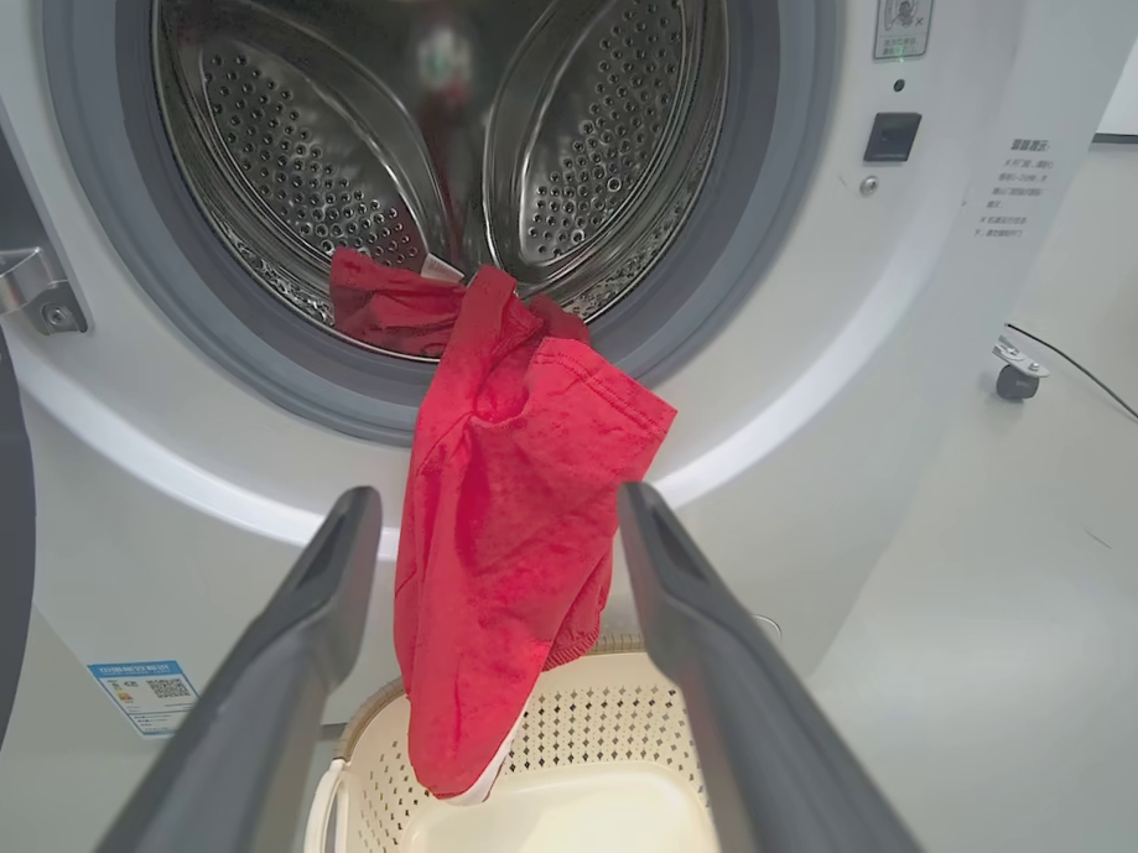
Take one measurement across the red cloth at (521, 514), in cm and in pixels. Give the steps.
Real size ≈ 28.3 cm
Endpoints: (451, 796), (571, 316)
Size in the image = √((571 − 451)² + (796 − 316)²) = 495 px
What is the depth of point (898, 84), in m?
0.247
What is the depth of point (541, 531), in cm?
32.2
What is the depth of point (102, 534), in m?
0.338
